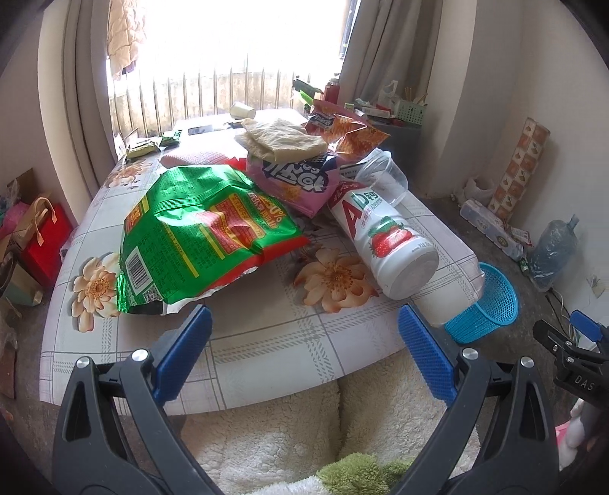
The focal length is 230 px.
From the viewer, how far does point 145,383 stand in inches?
1.89

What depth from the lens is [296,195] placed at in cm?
25.5

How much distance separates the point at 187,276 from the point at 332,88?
3.989ft

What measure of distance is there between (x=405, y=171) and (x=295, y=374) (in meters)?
1.423

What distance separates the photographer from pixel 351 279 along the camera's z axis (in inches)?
9.67

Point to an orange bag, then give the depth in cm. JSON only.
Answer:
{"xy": [350, 133], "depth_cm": 29.3}

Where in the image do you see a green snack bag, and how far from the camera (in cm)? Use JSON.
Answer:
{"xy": [202, 235], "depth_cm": 18.5}

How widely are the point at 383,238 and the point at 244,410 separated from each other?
19.9cm

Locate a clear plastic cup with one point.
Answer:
[385,177]

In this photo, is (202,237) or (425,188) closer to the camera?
(202,237)

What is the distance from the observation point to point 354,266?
10.19 inches

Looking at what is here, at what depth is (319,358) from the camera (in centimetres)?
18.2

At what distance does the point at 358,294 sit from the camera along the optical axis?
0.763 feet

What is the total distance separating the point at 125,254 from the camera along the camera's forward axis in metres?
0.174

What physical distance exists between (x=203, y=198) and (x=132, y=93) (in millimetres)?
2301

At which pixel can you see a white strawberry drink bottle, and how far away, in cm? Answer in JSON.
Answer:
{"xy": [385, 235], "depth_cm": 20.9}

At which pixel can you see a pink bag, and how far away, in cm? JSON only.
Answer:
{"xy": [300, 182], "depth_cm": 26.0}

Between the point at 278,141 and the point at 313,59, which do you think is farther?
the point at 313,59

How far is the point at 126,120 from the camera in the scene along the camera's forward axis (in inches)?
59.43

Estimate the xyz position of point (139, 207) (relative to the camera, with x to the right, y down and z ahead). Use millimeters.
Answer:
(-172, -36, 195)

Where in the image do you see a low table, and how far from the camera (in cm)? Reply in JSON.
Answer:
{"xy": [266, 342], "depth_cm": 18.6}

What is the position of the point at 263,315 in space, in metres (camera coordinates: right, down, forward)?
(-0.039, 0.067, 0.204)
